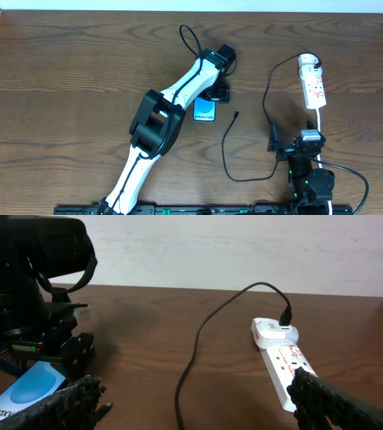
1. Tell me the along-axis distance from the gripper's tips to the white adapter at pixel (272, 328). I need it in centimetres.
24.1
2. In which direction and by how much should the end effector translate sideways to align with the white adapter at pixel (272, 328)? I need it in centimetres. Use signs: + is right.
+14.7
